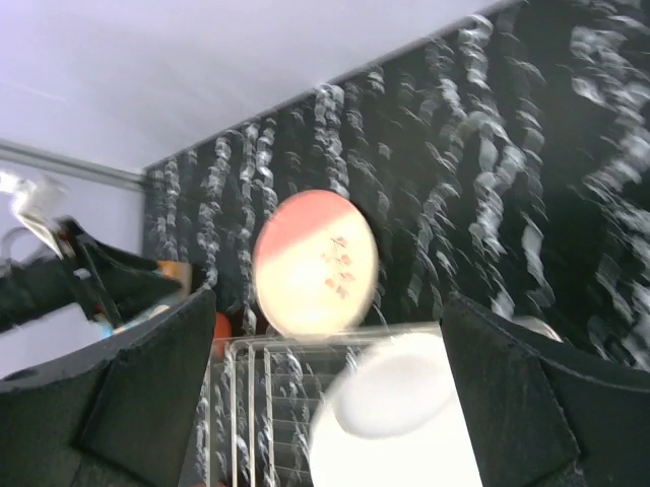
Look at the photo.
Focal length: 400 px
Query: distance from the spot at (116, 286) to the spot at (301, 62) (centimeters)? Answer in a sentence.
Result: That's roughly 37.1 cm.
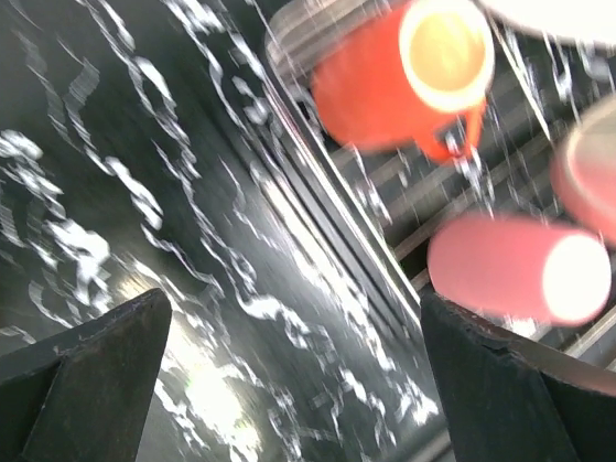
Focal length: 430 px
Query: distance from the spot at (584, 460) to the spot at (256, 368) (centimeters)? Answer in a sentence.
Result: That's roughly 29.8 cm.
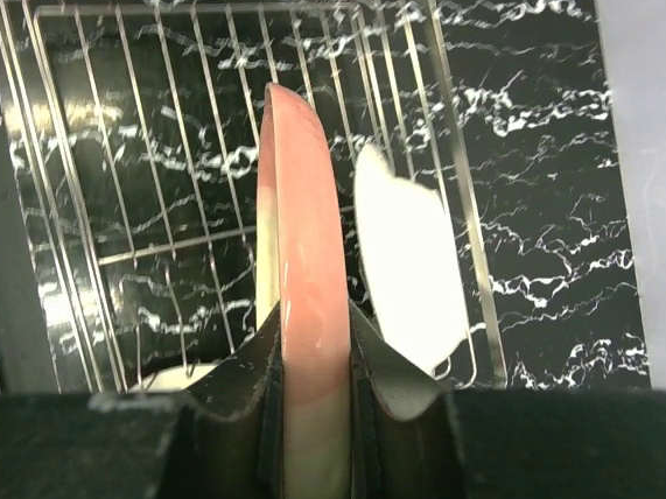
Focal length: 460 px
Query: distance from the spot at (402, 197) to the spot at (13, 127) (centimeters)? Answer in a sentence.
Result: That's roughly 30.3 cm.
